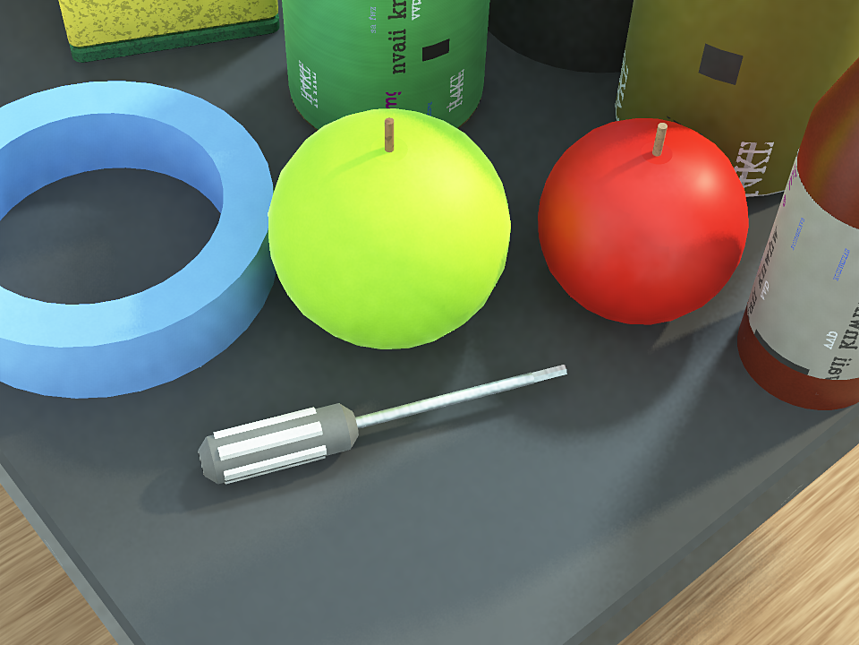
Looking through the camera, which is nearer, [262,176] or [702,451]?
[702,451]

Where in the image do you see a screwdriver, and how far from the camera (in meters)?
(321, 432), 0.358 meters

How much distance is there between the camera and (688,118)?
406mm

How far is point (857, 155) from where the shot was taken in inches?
12.33

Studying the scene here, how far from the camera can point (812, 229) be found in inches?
13.20

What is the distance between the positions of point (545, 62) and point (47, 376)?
205mm

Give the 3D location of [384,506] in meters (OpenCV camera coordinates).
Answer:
(-0.012, 0.049, 0.359)

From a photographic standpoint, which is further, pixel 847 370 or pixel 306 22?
pixel 306 22

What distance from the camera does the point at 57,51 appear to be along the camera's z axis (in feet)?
1.53

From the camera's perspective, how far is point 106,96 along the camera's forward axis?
42.0 centimetres

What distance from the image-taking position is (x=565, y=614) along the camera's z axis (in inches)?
13.43

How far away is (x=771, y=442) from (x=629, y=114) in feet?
0.39

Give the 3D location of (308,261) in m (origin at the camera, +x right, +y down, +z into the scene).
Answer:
(-0.032, -0.016, 0.353)

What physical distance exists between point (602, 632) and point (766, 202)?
159mm

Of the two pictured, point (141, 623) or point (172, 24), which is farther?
point (172, 24)

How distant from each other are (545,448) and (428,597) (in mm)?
56

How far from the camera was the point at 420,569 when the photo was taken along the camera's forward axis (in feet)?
1.14

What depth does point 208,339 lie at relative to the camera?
14.98 inches
